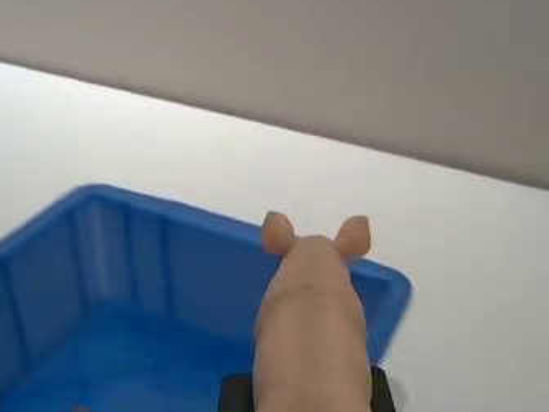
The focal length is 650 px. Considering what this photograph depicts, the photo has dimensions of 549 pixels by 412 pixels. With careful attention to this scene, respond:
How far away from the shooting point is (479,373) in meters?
0.338

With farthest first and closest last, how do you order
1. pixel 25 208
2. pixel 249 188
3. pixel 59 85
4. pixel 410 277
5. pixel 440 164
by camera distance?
pixel 59 85
pixel 440 164
pixel 249 188
pixel 25 208
pixel 410 277

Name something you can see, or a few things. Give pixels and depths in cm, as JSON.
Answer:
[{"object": "pink doll", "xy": [309, 367], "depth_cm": 13.8}]

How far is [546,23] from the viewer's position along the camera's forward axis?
1.506 feet

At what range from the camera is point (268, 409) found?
0.435 feet

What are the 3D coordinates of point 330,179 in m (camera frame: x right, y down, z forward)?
(0.044, -0.021, 0.501)

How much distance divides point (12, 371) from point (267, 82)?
0.347 metres

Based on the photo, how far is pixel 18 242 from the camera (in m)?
0.295

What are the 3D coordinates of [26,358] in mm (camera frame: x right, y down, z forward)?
(-121, 75, 313)

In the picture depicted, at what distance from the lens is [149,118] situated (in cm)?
57.2

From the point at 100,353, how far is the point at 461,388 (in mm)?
187

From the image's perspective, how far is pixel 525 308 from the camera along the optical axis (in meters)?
0.384

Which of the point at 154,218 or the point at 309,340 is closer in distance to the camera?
the point at 309,340

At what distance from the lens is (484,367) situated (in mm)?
341

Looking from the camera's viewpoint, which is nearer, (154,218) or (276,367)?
(276,367)

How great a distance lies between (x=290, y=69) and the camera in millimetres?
557

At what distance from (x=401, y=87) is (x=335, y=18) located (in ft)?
0.250

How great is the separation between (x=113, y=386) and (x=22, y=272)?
0.071m
